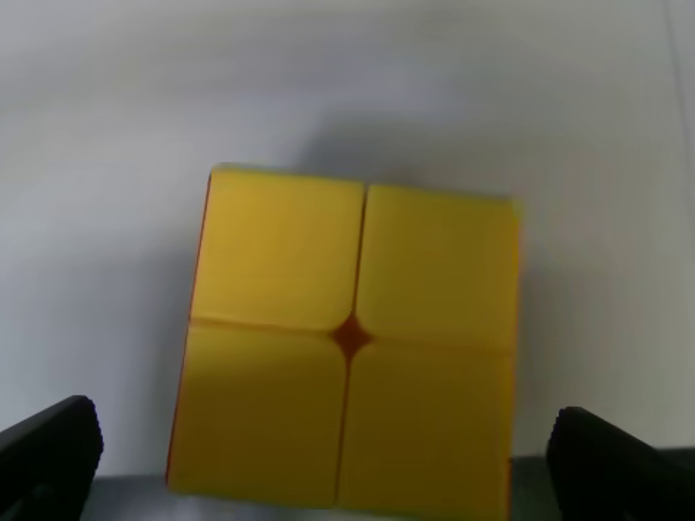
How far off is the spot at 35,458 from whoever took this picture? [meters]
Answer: 0.074 meters
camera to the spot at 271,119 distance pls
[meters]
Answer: 0.201 meters
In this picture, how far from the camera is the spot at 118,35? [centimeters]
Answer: 20.6 centimeters
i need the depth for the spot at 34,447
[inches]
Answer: 2.9 inches
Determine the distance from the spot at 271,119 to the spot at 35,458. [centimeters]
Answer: 15.8 centimeters
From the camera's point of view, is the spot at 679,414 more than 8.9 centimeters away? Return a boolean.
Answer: True
